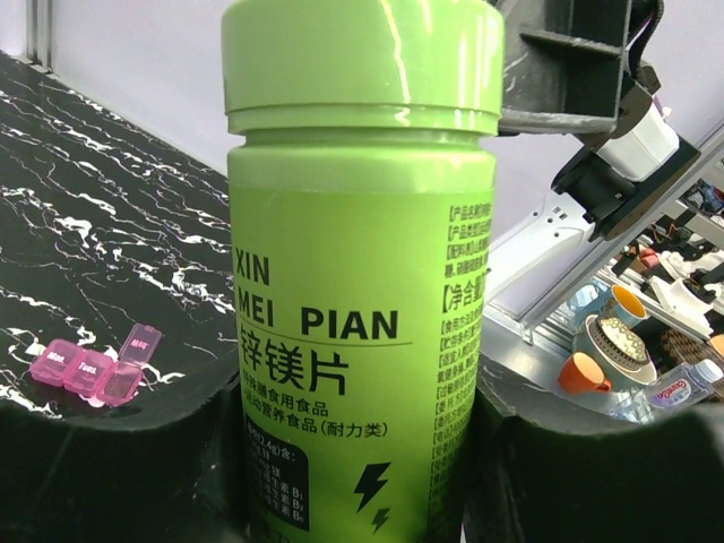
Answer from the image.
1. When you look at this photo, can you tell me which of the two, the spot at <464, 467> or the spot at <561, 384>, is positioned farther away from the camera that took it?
The spot at <561, 384>.
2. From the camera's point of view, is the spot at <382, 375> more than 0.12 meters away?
Nope.
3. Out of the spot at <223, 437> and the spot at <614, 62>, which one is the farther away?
The spot at <614, 62>.
